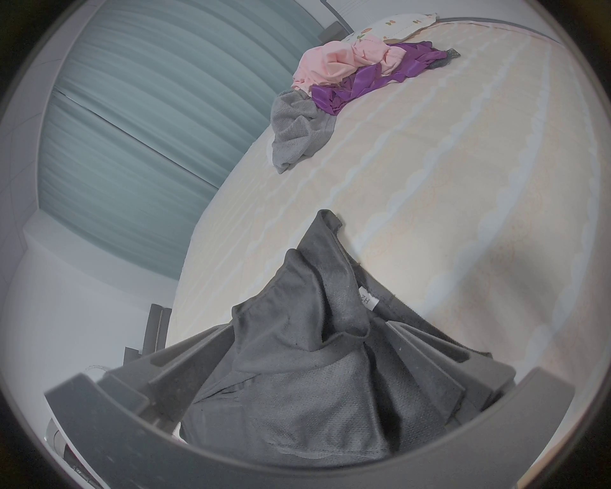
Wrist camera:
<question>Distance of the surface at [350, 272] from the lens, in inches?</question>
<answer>~5.0 in</answer>
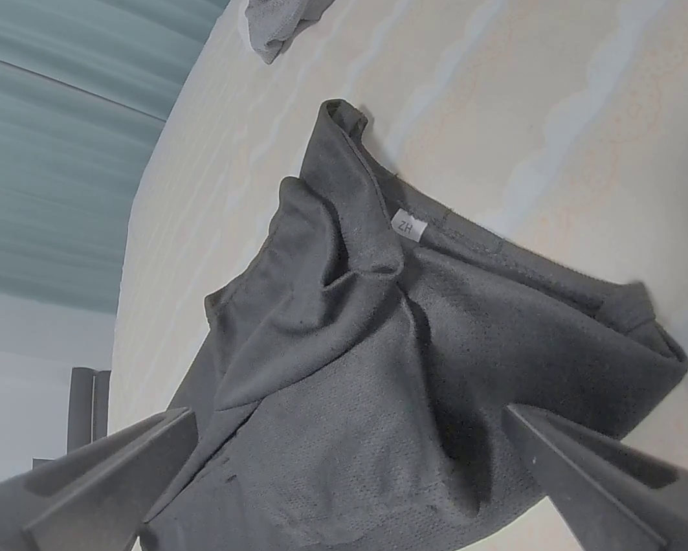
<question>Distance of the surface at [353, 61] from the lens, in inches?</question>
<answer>~8.5 in</answer>
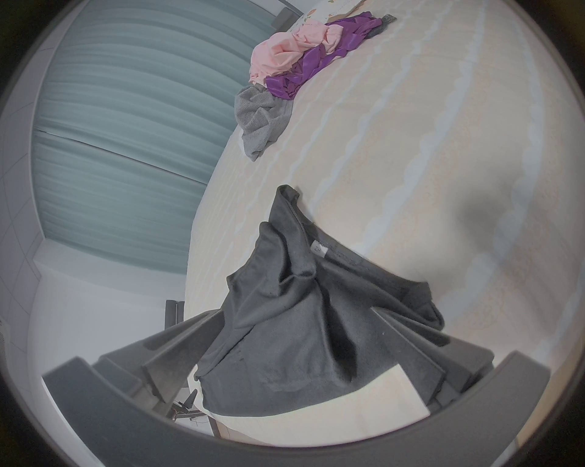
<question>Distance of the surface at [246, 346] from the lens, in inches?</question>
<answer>~7.4 in</answer>
